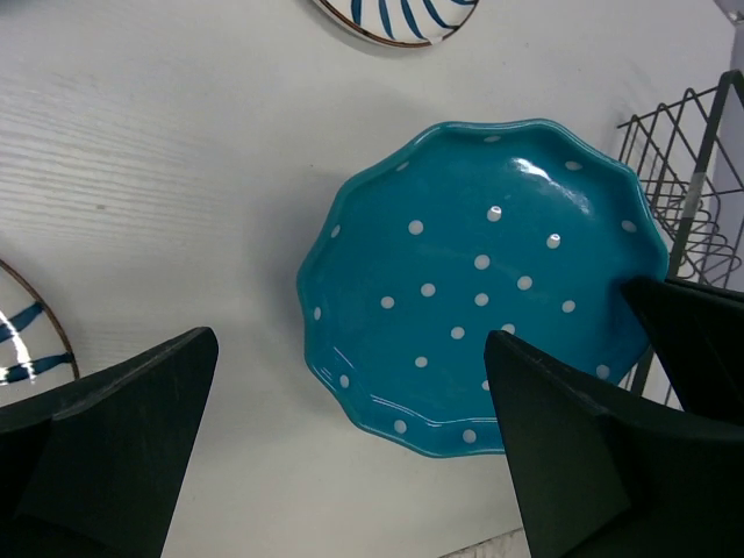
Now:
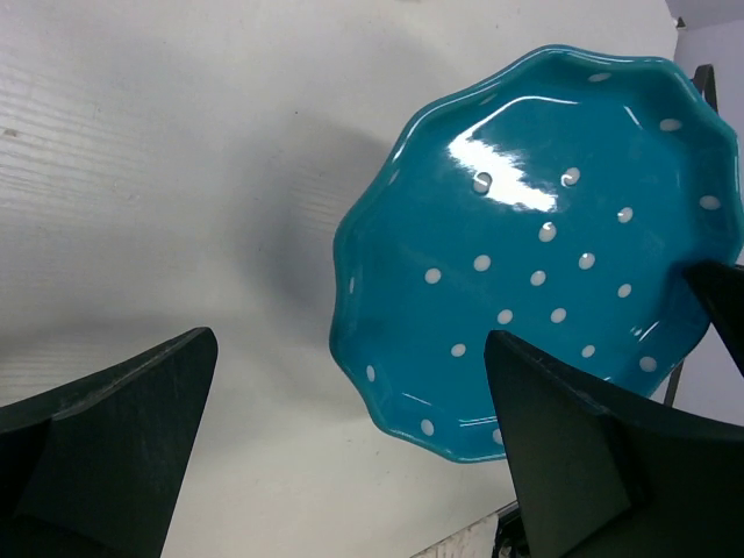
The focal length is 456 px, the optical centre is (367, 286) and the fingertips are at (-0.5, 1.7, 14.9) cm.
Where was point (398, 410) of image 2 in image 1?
[372, 412]
